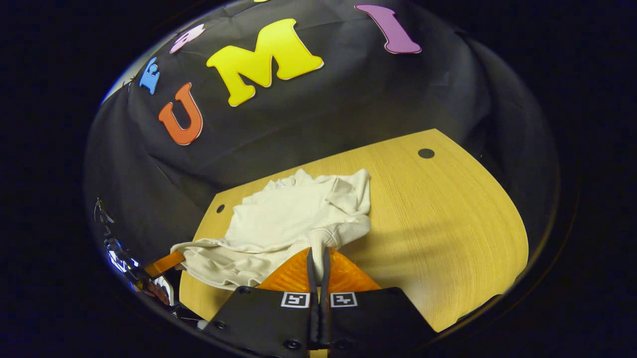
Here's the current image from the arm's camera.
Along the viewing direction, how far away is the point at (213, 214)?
Roughly 616 mm

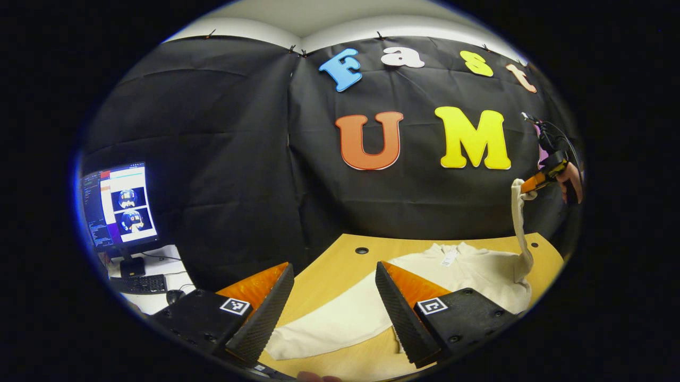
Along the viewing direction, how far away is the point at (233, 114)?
Roughly 555 mm

